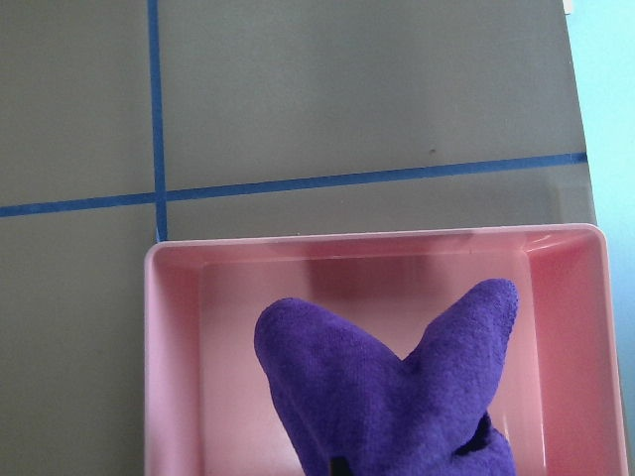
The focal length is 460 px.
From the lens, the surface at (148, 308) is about 12.7 inches away.
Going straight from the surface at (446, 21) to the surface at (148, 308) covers 15.0 inches.
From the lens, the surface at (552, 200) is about 17.0 inches away.
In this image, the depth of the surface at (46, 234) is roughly 17.2 inches.
